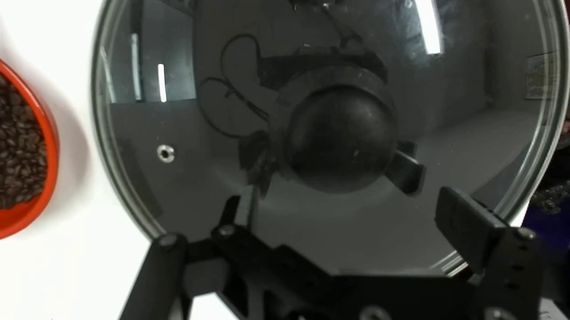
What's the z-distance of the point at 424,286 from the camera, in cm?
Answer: Roughly 9.3 centimetres
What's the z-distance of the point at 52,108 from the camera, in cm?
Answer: Roughly 27.8 centimetres
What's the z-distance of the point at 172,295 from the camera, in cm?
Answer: Roughly 8.5 centimetres
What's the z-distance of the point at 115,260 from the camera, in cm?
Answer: Roughly 32.5 centimetres
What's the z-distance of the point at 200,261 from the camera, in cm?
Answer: Roughly 10.8 centimetres
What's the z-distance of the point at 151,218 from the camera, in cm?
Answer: Roughly 21.1 centimetres
